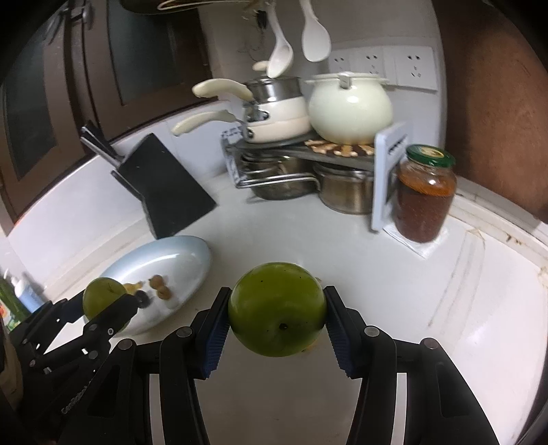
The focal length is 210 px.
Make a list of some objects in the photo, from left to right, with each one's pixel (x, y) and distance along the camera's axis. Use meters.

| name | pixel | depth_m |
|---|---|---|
| small brown fruit | [157, 281] | 0.305 |
| small brown fruit | [163, 292] | 0.285 |
| black knife block | [171, 200] | 0.411 |
| white oval plate | [184, 262] | 0.358 |
| stainless steel pot | [269, 178] | 0.420 |
| wooden trivet | [322, 147] | 0.332 |
| stainless steel pot | [344, 189] | 0.358 |
| kitchen rack | [390, 143] | 0.243 |
| white napkin | [424, 250] | 0.280 |
| glass jar with green lid | [426, 187] | 0.233 |

